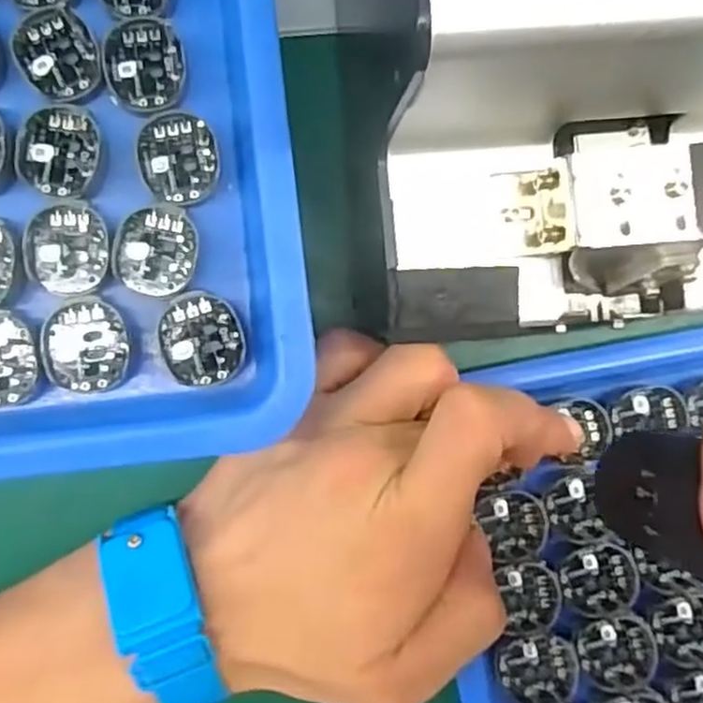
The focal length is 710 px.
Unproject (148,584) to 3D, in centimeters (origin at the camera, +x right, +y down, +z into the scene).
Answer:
(-6.4, 7.0, 21.9)

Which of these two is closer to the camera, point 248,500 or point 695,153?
point 695,153

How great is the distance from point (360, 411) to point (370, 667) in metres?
0.07

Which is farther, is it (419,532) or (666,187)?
(419,532)

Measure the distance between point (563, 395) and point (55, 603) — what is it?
7.56 inches

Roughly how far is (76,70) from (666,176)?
0.562ft

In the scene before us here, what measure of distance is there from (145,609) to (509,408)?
12.4 centimetres

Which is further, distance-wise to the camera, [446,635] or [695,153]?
[446,635]

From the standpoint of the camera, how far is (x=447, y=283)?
0.20m

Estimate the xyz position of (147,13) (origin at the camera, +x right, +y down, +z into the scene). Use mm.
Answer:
(-65, -106, 206)

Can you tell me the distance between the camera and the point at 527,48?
0.15m

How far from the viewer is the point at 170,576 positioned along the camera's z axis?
220mm

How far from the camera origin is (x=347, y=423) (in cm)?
23.2

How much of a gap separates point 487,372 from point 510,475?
0.127ft

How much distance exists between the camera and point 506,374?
0.28 m

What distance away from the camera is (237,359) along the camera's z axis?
0.21 m

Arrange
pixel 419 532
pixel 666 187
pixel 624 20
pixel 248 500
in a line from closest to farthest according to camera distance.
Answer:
1. pixel 624 20
2. pixel 666 187
3. pixel 419 532
4. pixel 248 500

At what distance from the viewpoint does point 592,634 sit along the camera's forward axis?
281mm

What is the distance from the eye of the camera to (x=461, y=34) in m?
0.14

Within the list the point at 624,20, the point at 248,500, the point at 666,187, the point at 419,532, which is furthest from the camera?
the point at 248,500

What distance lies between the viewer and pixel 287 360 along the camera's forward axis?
19.7cm

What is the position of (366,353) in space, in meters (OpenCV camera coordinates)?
(0.003, -0.001, 0.237)

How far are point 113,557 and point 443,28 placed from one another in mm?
181
